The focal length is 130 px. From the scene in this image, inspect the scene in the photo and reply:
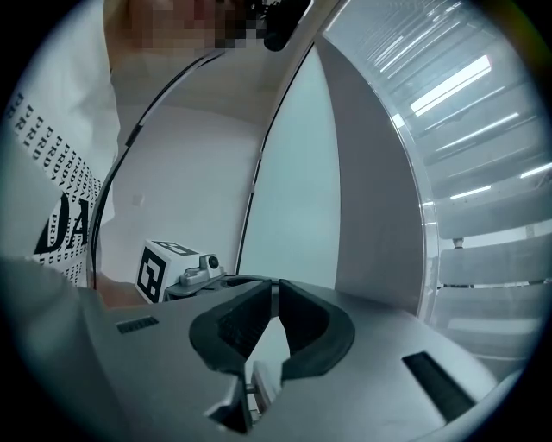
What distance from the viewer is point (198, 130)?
94.1 cm

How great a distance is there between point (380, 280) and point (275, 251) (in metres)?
0.373

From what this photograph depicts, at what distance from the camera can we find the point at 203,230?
0.814m

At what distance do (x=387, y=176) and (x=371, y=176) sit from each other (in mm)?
19

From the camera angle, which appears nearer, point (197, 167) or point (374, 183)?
point (374, 183)

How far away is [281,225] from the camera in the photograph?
0.447 metres

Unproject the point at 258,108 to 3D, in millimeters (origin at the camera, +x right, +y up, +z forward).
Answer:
(-185, 1119, 1069)

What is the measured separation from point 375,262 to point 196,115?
1.635m

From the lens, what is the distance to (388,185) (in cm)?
10.1

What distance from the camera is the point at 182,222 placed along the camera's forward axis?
776 mm

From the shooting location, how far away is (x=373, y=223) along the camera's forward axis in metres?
0.111

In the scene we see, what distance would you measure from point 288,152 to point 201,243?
2.489 ft

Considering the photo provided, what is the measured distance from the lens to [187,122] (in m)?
0.922

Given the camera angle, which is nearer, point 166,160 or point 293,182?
point 293,182

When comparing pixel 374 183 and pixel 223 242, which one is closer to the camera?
pixel 374 183

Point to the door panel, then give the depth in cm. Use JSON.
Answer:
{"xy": [297, 172], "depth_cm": 43.0}

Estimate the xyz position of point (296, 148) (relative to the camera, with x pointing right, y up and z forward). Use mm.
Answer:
(73, 269, 450)

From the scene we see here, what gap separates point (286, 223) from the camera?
1.402ft
